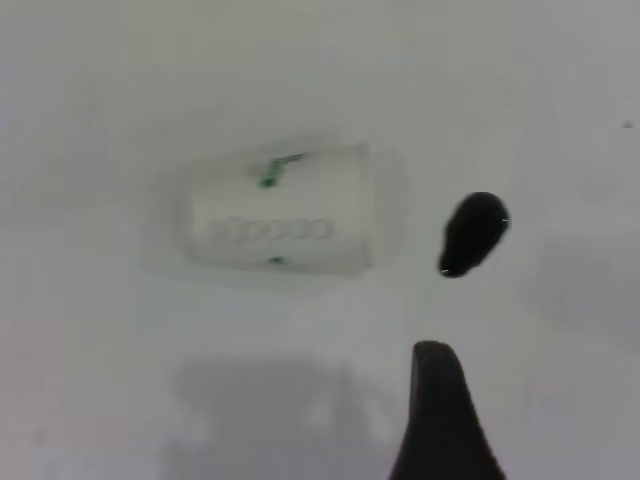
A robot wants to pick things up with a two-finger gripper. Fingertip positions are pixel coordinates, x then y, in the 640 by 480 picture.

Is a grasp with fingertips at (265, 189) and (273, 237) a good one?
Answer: No

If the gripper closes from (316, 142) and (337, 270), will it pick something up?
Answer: Yes

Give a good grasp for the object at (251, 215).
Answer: [[269, 146], [273, 275]]

